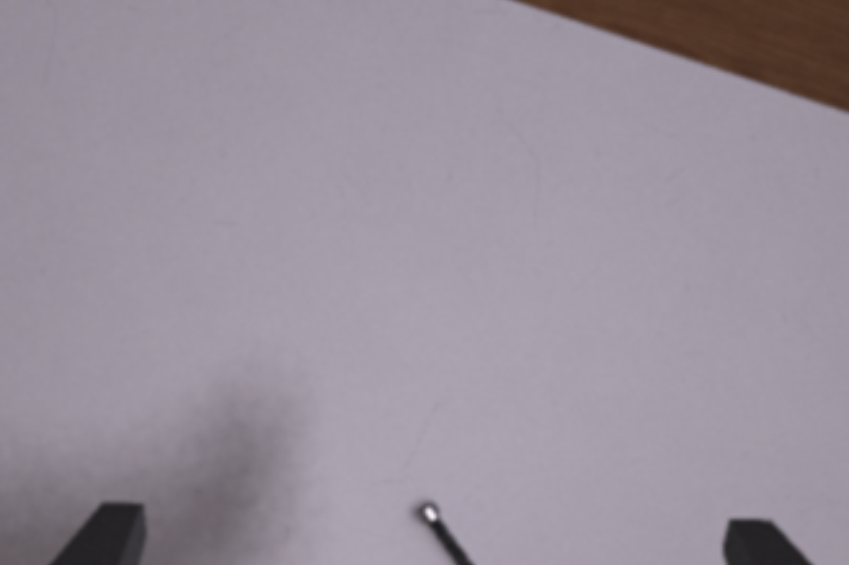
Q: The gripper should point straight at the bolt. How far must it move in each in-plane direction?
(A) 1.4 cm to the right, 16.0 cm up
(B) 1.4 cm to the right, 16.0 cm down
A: (B) 1.4 cm to the right, 16.0 cm down
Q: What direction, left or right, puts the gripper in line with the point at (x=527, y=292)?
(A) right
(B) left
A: (A) right
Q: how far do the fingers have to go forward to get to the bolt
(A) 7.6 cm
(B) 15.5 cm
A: (B) 15.5 cm
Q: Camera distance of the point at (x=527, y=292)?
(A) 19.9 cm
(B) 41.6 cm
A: (B) 41.6 cm
